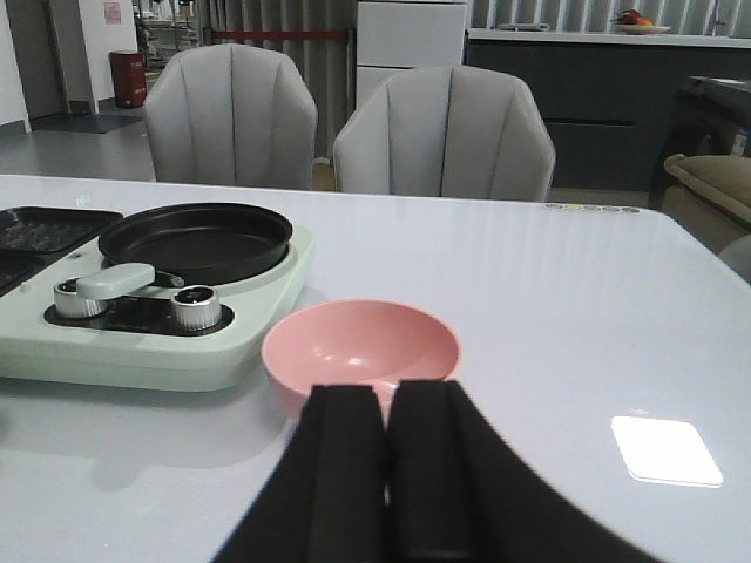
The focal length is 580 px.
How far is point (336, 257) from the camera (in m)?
0.673
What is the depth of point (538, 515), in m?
0.073
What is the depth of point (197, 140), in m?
1.748
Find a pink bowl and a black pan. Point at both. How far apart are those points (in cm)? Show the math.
Pink bowl: pixel (350, 340), depth: about 43.8 cm
Black pan: pixel (202, 243), depth: about 55.3 cm
Gap in the image plane: about 16.5 cm
Depth gap = 55.3 - 43.8 = 11.5 cm
Total distance = sqrt(gap in the image plane^2 + depth gap^2) = sqrt(16.5^2 + 11.5^2) = 20.1 cm
